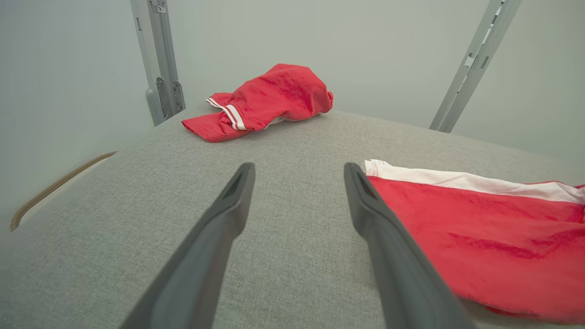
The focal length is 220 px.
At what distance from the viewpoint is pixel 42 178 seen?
0.46 metres

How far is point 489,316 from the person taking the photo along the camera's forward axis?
17.5 centimetres

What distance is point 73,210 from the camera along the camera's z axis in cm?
22.3

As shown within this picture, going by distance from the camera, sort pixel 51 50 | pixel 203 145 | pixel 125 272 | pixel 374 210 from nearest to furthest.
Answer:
pixel 374 210
pixel 125 272
pixel 203 145
pixel 51 50

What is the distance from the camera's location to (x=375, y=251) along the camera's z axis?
0.07m

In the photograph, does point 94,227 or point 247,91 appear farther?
point 247,91

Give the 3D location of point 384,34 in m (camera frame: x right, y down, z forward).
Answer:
(0.274, -0.357, 0.646)

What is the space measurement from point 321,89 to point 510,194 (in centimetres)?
29.8

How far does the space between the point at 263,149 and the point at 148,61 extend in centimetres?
65.4

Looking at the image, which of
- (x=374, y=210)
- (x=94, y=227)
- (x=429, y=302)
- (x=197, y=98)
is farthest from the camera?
(x=197, y=98)

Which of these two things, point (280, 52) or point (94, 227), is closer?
point (94, 227)

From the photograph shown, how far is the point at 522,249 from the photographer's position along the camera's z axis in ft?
0.67

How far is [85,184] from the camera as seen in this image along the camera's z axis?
0.26 m

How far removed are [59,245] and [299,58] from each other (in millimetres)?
711

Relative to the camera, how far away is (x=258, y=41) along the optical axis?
28.55 inches

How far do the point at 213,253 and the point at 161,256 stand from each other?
0.554 ft

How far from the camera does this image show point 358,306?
0.18 meters

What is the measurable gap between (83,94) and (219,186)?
0.53 meters

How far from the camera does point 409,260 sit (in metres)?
0.06

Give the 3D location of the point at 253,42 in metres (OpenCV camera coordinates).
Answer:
(-0.120, -0.374, 0.730)

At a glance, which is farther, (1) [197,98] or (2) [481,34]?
(1) [197,98]

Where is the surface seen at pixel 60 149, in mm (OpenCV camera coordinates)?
(-522, -17, 486)

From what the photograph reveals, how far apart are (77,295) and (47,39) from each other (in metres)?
0.54
